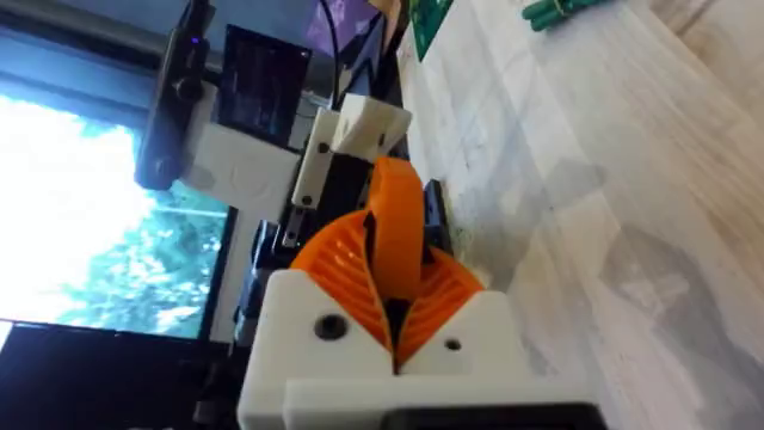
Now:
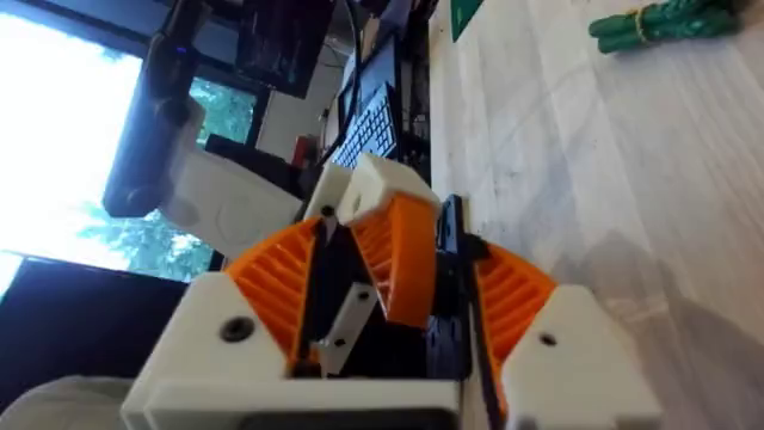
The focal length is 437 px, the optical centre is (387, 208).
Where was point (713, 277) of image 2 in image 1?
[631, 163]
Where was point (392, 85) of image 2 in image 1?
hidden
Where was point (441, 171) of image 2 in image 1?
[421, 165]
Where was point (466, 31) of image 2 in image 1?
[429, 51]
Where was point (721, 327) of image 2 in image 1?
[641, 196]
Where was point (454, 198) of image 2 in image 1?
[433, 183]
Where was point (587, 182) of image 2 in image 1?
[537, 130]
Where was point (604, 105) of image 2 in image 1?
[542, 71]
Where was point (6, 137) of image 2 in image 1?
out of view
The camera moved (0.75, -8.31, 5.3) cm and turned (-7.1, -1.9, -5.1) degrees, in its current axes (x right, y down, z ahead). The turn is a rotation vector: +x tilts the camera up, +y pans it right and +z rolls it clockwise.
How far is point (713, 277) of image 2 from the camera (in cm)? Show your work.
In image 1: (631, 163)
Lens distortion: small
With the camera's turn undone = (631, 163) rotated by (7.1, 1.9, 5.1) degrees = (661, 130)
Shift in y = 130 - 277 = -147 px
Pixels from centre = 130 - 208 = -78 px
Depth = (focal length * move down - pixels from centre * move ahead) / shift = (437 * (-8.31) - (-78) * 5.3) / (-147) = (-3631.47 - (-413.4)) / (-147) = -3218.07 / (-147) = 21.9 cm
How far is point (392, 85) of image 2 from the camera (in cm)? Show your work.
In image 1: hidden, so can't triangulate
Estimated depth: about 73.0 cm
